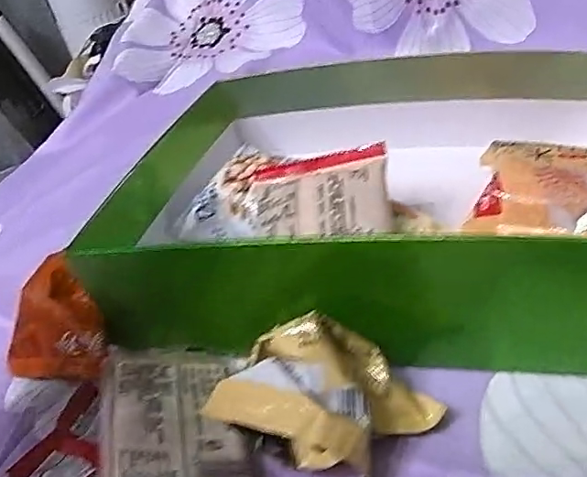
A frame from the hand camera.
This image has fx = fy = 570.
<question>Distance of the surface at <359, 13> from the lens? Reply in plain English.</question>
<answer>I'd say 609 mm.</answer>
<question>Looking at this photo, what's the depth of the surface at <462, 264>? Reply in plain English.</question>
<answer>Around 195 mm.</answer>
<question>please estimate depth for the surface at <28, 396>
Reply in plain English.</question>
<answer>Its depth is about 284 mm.</answer>
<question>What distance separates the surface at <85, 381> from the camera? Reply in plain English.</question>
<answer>The depth is 279 mm.</answer>
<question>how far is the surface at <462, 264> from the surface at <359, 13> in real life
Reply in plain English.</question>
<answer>approx 494 mm</answer>
